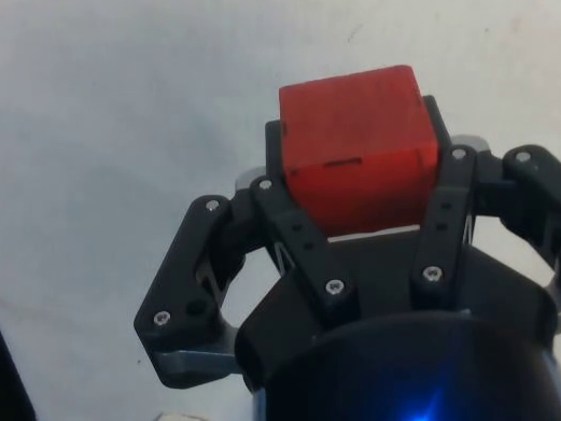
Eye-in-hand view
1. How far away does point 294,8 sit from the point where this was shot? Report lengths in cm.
About 41.1 centimetres.
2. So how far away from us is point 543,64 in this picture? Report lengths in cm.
About 43.1 centimetres.
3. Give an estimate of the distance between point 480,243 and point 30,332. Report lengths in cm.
About 41.4 centimetres.
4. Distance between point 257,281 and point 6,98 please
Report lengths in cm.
About 24.4 centimetres.
